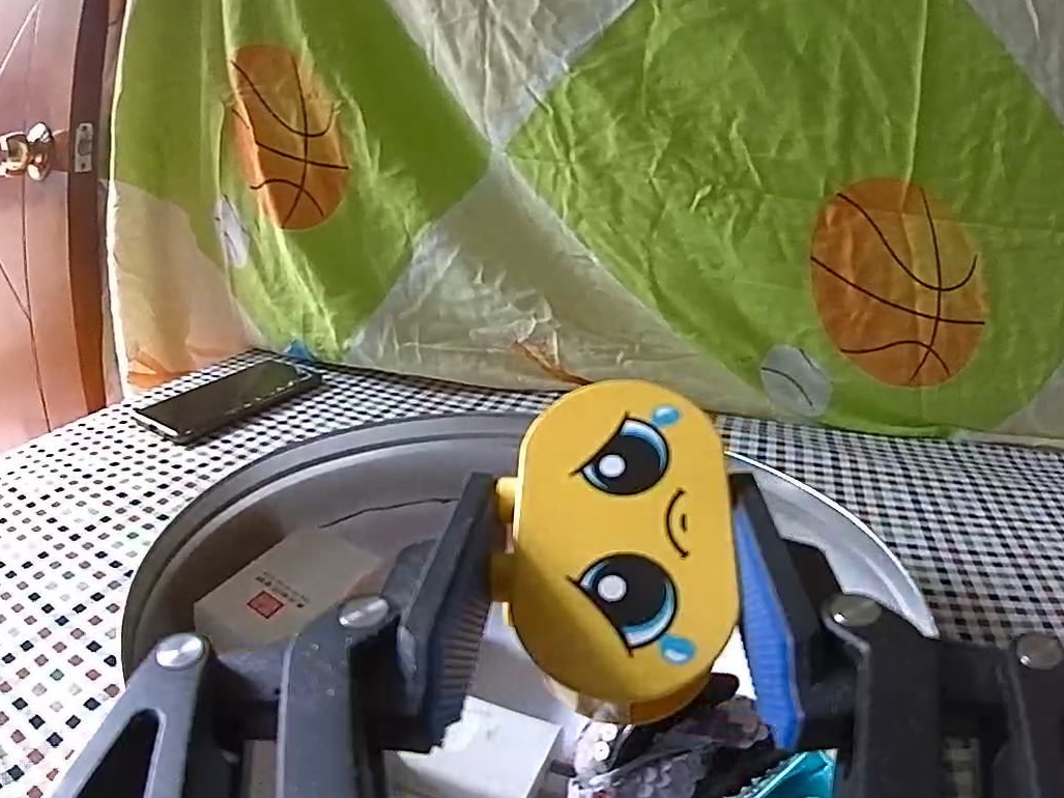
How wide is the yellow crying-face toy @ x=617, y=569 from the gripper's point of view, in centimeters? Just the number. 3.9
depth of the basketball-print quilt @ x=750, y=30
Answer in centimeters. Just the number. 41.0
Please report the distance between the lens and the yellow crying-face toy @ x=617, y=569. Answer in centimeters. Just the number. 10.0
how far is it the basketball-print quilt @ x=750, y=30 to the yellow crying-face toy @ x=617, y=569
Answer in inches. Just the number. 16.3
